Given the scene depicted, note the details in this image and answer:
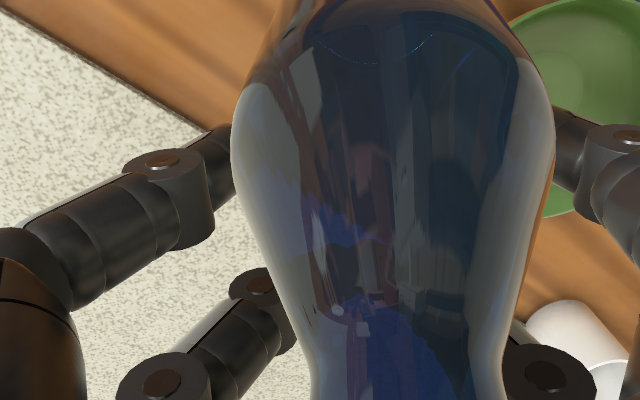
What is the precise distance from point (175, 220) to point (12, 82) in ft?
1.193

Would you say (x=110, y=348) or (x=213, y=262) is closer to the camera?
(x=213, y=262)

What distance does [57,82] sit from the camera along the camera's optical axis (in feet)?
1.279

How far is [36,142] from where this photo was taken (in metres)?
0.416

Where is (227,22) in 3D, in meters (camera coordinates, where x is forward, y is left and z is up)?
(0.388, 0.069, 0.132)

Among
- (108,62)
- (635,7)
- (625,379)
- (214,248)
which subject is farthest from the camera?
(214,248)

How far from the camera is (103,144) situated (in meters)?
0.422

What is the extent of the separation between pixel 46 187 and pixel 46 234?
15.94 inches

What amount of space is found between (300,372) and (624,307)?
39.1 centimetres

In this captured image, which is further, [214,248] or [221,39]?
[214,248]

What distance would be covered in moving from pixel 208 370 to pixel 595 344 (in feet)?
1.771

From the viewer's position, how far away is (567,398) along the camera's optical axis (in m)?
0.093

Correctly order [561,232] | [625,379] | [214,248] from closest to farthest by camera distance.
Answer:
[625,379] → [214,248] → [561,232]

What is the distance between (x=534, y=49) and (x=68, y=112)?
0.369m

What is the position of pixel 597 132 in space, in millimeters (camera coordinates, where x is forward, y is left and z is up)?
(105, -56, 14)

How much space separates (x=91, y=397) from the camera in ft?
1.980

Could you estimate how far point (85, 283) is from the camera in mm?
85

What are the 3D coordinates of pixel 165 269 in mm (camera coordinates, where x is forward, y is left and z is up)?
(504, 150, -67)

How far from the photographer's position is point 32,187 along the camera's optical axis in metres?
0.439

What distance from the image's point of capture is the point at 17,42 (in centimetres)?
37.1

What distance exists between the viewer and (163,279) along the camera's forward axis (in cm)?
51.1

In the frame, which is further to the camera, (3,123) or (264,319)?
(3,123)

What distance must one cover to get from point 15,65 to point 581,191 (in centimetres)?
40.1
